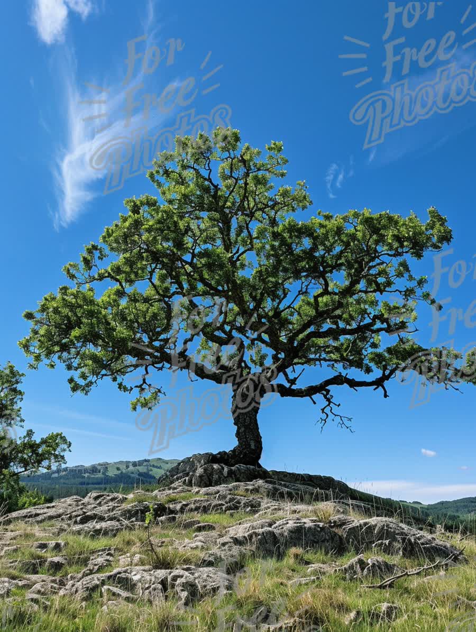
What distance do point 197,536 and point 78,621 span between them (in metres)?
4.39

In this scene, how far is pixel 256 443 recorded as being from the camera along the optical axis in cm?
2255

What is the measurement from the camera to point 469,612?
6.07 meters

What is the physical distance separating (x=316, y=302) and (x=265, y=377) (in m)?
4.50

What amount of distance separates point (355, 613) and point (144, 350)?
1658cm

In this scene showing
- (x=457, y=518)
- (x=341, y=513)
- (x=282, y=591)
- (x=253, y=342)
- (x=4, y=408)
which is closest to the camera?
(x=282, y=591)

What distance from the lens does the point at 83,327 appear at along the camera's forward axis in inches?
766

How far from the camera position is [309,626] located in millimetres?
5594

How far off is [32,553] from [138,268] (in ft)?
45.3

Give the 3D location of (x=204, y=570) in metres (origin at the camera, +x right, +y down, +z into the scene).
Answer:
(-0.53, 4.04, 7.38)

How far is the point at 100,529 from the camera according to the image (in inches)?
448

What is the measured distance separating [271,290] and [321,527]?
548 inches

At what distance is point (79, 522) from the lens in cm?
1290

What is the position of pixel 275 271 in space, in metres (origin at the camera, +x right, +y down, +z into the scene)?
(1.71, -2.04, 21.09)

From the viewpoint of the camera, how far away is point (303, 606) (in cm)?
588

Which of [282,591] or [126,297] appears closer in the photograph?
[282,591]

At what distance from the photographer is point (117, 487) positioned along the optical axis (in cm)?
2002

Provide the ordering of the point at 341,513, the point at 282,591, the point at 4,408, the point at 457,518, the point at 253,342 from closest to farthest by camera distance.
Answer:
the point at 282,591 < the point at 341,513 < the point at 457,518 < the point at 253,342 < the point at 4,408

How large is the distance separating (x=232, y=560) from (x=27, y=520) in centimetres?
934

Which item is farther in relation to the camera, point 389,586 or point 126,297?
point 126,297

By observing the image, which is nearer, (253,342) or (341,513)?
(341,513)

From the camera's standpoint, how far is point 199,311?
2327 cm

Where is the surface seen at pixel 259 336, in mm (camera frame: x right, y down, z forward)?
(1105, 1039, 23453)
